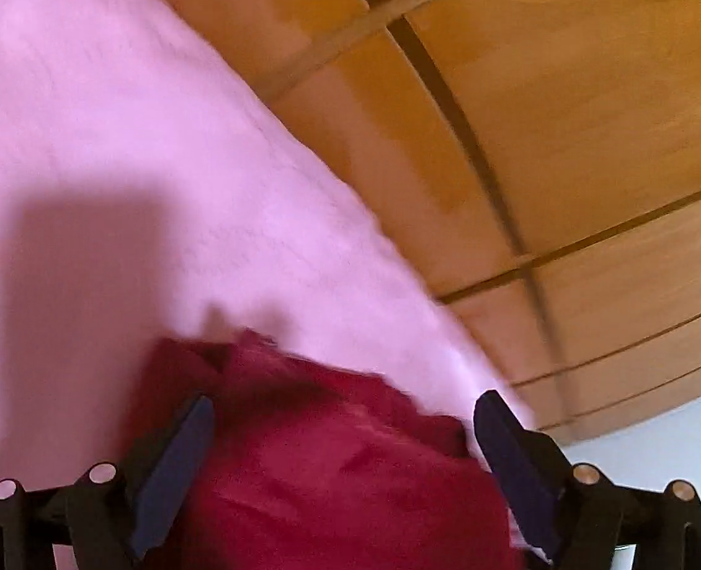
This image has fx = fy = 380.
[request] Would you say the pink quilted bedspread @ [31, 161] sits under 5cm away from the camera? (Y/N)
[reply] N
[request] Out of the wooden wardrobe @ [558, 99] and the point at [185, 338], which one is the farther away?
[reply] The wooden wardrobe @ [558, 99]
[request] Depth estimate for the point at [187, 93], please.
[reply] 19.7cm
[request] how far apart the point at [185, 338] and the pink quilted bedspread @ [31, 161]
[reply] 10.6cm
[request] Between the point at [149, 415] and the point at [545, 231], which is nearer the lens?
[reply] The point at [149, 415]
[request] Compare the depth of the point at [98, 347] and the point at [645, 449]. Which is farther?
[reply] The point at [645, 449]
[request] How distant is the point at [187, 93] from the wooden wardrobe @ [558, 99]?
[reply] 34.3cm
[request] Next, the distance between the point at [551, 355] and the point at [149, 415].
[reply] 74.3cm
